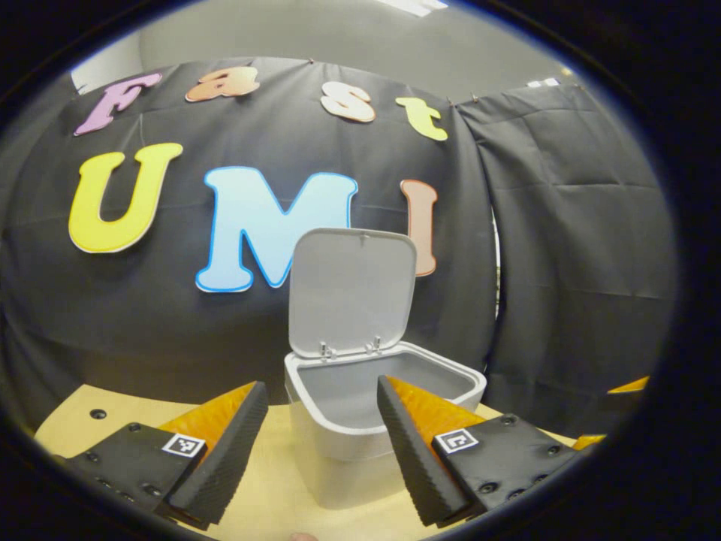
[request] Quick one: depth of the spot at pixel (295, 167)? (in inches)
[reply] around 23.0 inches
[request] Who's farther from the camera here, the grey desktop bin located at (357, 451) or the spot at pixel (375, 104)?
[reply] the spot at pixel (375, 104)
[request] Along the viewing direction, how far away is the spot at pixel (134, 352)? (in inches)
[reply] around 14.3 inches
[request] Please compute the straight-line distance between the spot at pixel (169, 171) and the grey desktop bin located at (357, 451). (in inches)
[reply] around 28.3 inches
[request] Need depth of the spot at pixel (223, 219) from the camera. (in inches)
[reply] around 19.1 inches
